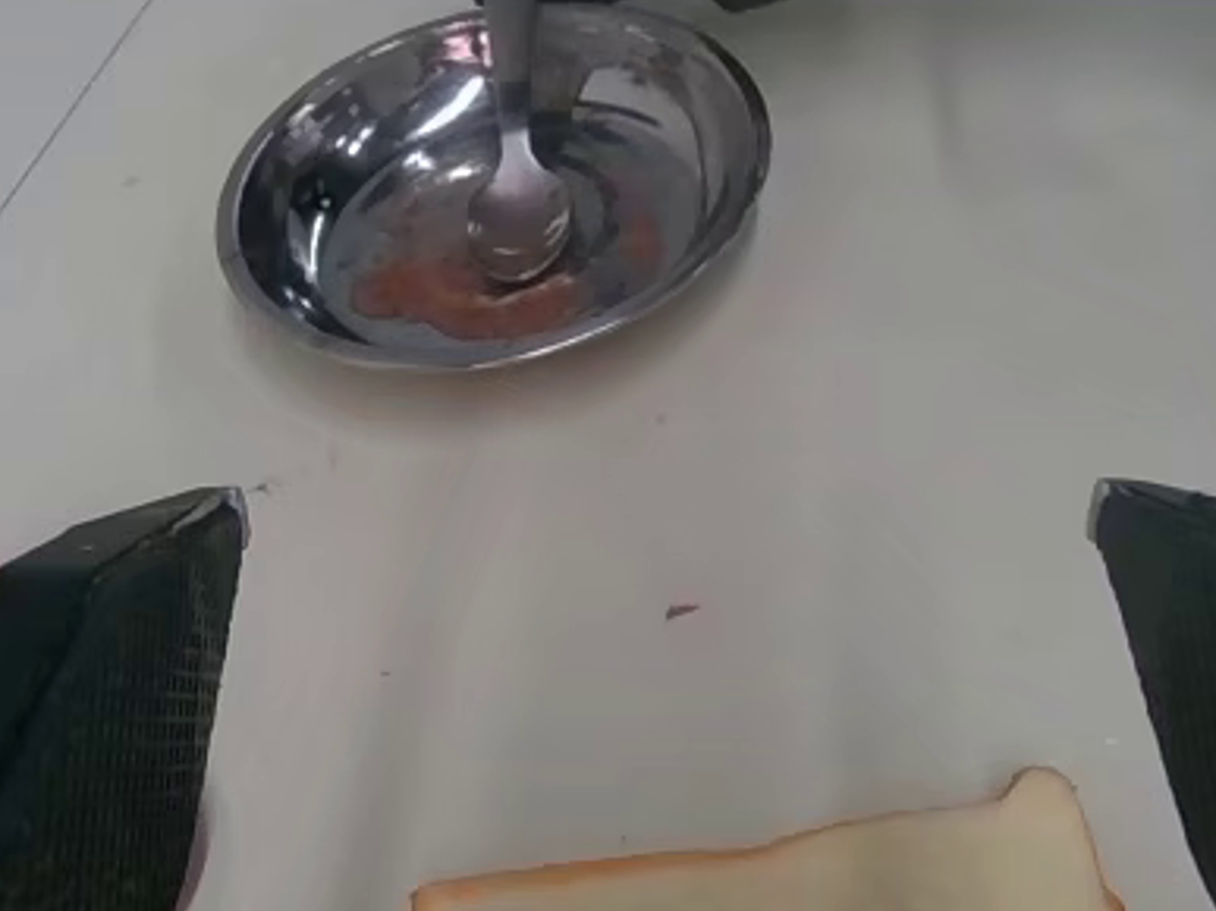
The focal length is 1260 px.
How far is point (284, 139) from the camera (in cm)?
33.6
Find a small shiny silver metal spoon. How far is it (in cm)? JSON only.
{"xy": [523, 202], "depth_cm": 32.5}
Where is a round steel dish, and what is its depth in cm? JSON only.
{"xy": [350, 190], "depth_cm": 34.1}
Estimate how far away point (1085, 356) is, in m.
0.274
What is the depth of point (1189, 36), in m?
0.337
